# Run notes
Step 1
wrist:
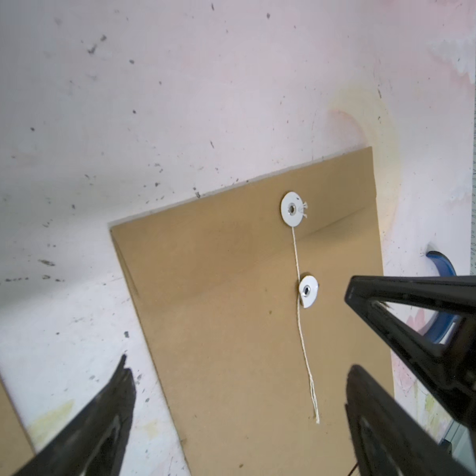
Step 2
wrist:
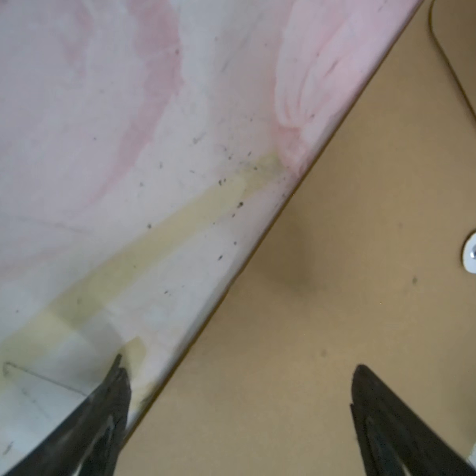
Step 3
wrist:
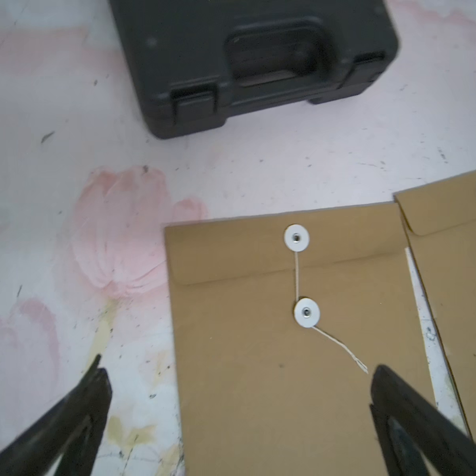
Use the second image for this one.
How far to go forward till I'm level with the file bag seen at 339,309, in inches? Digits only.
1.4
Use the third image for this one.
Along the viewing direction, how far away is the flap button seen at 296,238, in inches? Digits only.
10.1
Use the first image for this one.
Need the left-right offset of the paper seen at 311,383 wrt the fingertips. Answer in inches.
2.3 right
